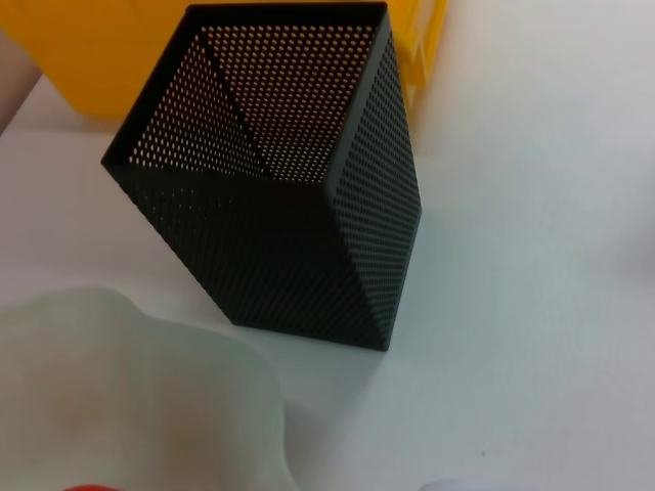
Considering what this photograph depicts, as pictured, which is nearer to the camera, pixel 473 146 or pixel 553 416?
pixel 553 416

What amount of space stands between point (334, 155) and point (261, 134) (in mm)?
105

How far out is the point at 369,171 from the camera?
7.74 inches

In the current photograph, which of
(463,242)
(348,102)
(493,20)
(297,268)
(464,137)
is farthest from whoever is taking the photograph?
(493,20)

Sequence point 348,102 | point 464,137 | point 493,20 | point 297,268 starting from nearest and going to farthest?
point 297,268, point 348,102, point 464,137, point 493,20

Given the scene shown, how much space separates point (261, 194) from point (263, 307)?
81 mm

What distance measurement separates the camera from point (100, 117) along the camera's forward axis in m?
0.368

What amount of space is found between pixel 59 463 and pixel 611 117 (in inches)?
10.84

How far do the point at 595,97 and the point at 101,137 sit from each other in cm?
26.1

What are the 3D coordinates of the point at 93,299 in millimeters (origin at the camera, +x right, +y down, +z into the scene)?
(-85, 19, 234)

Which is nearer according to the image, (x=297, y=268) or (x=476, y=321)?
(x=297, y=268)

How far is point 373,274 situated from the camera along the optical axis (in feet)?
0.700

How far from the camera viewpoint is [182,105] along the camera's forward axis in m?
0.216

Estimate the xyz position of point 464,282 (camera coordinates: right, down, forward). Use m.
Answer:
(0.059, 0.014, 0.256)

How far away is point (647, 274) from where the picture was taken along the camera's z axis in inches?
9.42

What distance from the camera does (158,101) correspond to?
204 millimetres

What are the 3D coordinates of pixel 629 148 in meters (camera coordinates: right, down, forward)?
(0.134, -0.043, 0.271)

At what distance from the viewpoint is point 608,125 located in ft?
0.922

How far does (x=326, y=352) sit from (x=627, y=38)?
0.698 ft

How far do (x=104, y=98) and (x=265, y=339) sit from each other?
174mm

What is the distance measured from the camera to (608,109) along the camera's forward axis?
0.286m

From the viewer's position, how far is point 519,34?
1.067 ft

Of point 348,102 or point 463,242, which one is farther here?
point 463,242
